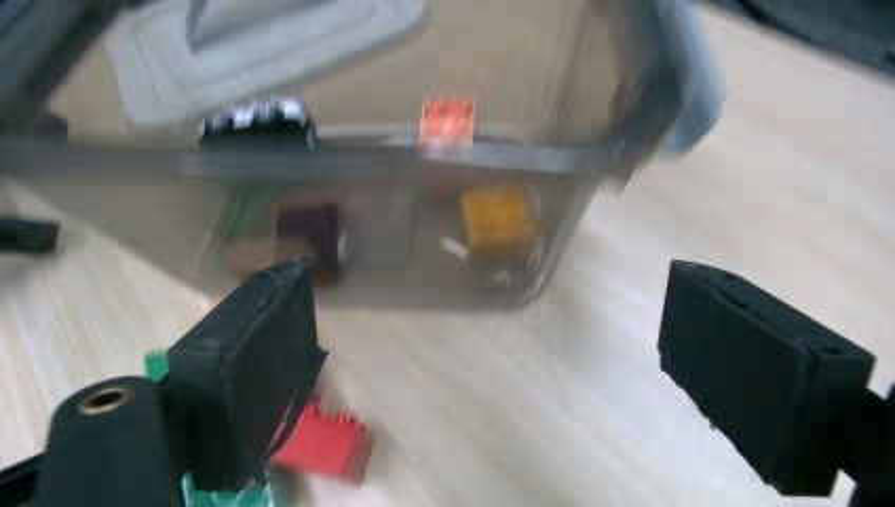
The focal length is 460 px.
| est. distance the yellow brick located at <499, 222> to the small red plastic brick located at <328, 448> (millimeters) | 106 |
